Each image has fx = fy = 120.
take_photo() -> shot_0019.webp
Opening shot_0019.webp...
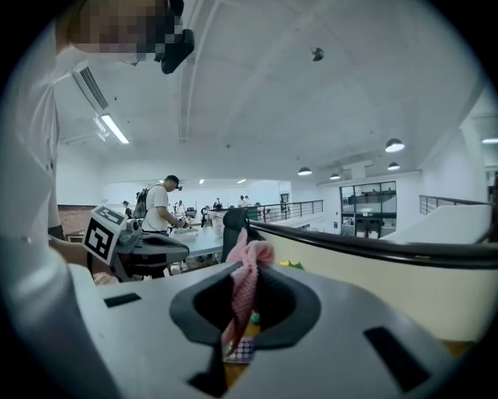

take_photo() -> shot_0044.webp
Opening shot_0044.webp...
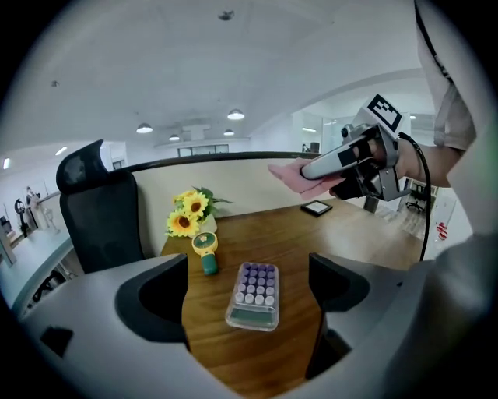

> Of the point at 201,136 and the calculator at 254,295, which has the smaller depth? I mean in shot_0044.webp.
The calculator at 254,295
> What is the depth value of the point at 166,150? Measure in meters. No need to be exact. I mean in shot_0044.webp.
4.8 m
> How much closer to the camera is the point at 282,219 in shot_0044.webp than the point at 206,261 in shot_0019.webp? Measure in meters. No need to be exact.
1.9 m
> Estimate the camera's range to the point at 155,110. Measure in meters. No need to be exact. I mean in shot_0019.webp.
2.0 m
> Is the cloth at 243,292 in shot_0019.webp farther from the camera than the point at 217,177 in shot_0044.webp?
Nope
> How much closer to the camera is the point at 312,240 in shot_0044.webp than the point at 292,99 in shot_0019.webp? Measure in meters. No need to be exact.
1.8 m
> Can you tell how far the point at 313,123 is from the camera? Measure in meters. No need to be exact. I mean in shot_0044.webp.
3.3 m
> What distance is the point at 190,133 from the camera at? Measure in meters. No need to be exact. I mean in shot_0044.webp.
4.8 m
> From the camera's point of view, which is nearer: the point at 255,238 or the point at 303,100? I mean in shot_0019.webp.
The point at 255,238
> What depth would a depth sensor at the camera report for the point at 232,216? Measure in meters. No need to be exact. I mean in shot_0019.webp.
0.9 m
